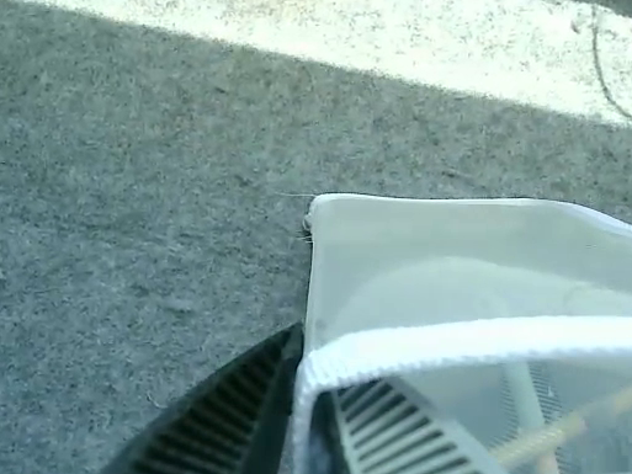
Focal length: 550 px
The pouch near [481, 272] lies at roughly 26.9cm from the camera.
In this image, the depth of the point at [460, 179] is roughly 29.5cm.
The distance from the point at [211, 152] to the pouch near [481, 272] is 14.8cm.
